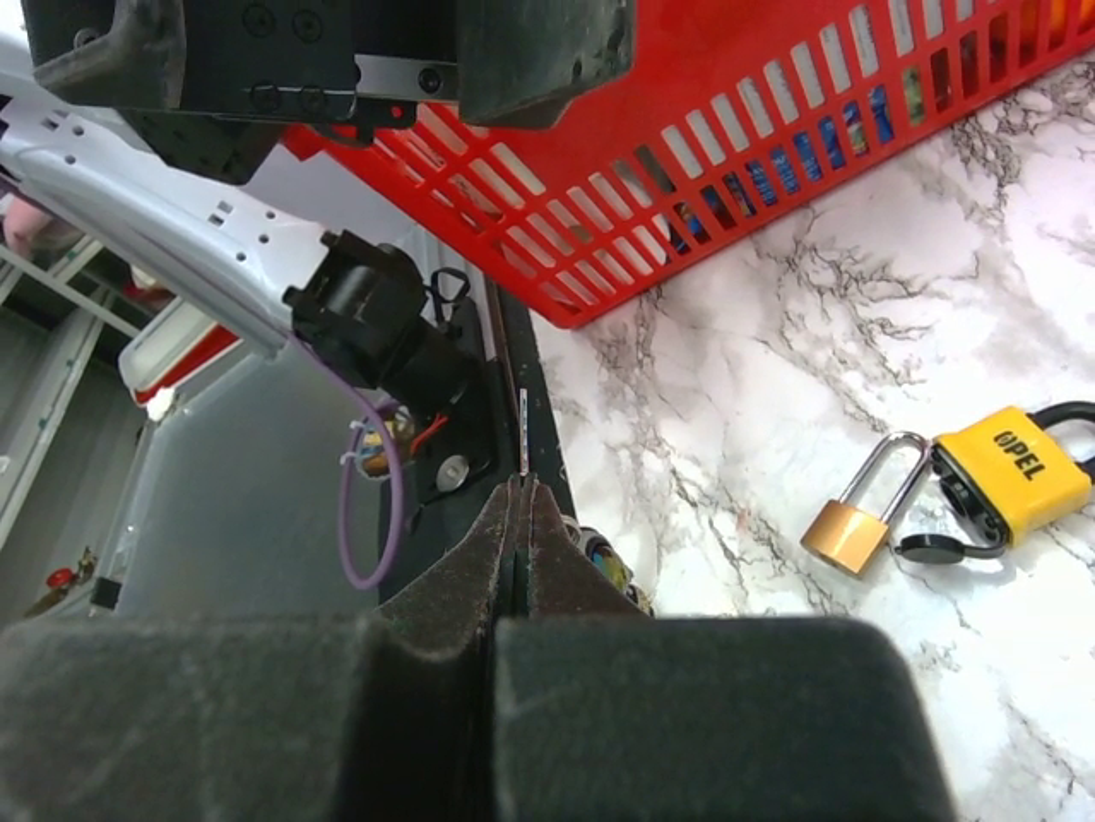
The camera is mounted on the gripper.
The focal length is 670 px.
Q1. To slide the yellow OPEL padlock at column 1010, row 480 to the nearest side edge of the photo, which way should it move, right or left?
A1. right

Q2. If a marble started at the red basket at column 755, row 103 and rolled straight toward the right edge of the photo, would it cross the photo's centre line?
A2. no

